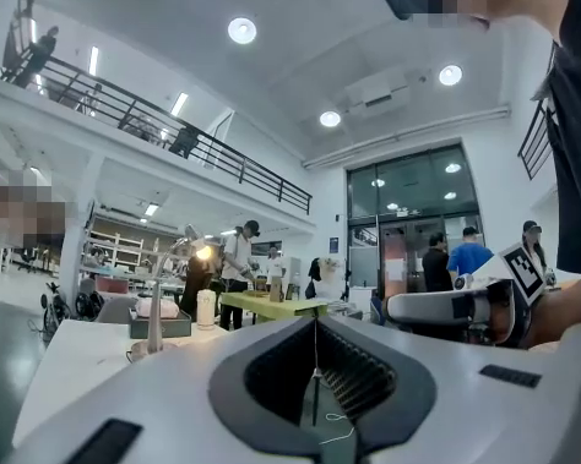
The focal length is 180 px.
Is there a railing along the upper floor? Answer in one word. Yes
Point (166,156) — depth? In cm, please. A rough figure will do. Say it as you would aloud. two hundred seventy-one centimetres
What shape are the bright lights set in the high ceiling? Round
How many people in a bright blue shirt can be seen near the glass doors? One
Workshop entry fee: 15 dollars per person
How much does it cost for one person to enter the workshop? Entry to the workshop costs 15 dollars per person.
